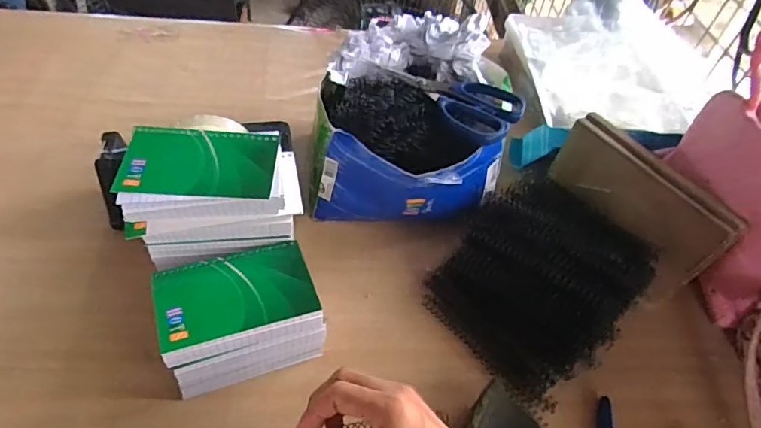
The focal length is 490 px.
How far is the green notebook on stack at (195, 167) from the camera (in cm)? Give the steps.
Opposite edges: (122, 158), (275, 166)
Real size parallel to the image plane ≈ 13.2 cm
Apparent size = sqrt((275 - 122)^2 + (166 - 158)^2) = 153 px
Depth = focal length * real size / apparent size = 490 * 13.2 / 153 = 42.3 cm
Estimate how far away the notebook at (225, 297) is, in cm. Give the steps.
Opposite edges: (155, 324), (311, 277)
Real size parallel to the image plane ≈ 14.0 cm
Apparent size = sqrt((311 - 155)^2 + (324 - 277)^2) = 163 px
Depth = focal length * real size / apparent size = 490 * 14.0 / 163 = 42.1 cm
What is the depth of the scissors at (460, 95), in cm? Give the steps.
Opposite edges: (369, 65), (499, 129)
Real size parallel to the image plane ≈ 15.0 cm
Apparent size = sqrt((499 - 369)^2 + (129 - 65)^2) = 145 px
Depth = focal length * real size / apparent size = 490 * 15.0 / 145 = 50.7 cm
